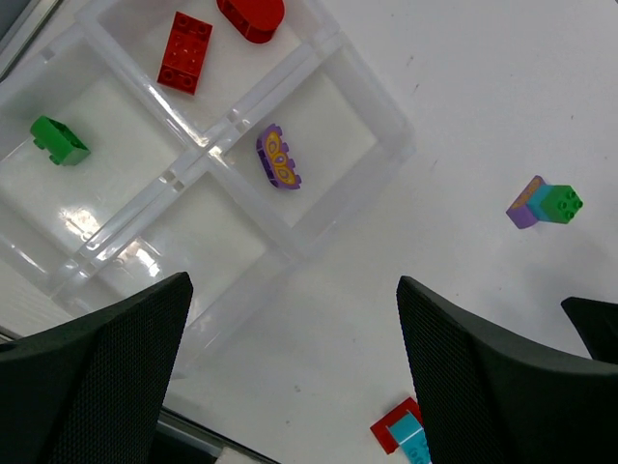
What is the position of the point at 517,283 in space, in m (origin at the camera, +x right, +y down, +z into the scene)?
(0.271, 0.064, 0.485)

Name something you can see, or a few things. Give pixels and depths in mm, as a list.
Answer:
- tray (385, 124): 379 mm
- green brick (58, 140): 291 mm
- red brick (184, 51): 323 mm

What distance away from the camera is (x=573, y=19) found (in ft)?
1.49

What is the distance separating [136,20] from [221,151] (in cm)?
12.8

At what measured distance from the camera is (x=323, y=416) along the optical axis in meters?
0.44

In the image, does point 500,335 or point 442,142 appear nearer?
point 500,335

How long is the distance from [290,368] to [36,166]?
31.4 cm

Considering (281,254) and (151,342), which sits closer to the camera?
(151,342)

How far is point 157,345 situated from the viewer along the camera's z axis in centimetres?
11.7

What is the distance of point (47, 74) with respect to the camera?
0.865 feet

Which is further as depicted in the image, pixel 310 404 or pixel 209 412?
pixel 310 404

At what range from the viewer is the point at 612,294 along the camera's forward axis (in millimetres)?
533

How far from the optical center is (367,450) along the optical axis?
0.46 metres

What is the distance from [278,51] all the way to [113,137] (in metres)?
0.17

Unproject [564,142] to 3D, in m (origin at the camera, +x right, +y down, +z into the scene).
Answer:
(0.326, -0.117, 0.475)

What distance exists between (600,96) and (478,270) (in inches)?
10.90

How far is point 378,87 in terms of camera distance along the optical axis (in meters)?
0.36

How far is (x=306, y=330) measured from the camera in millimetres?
416
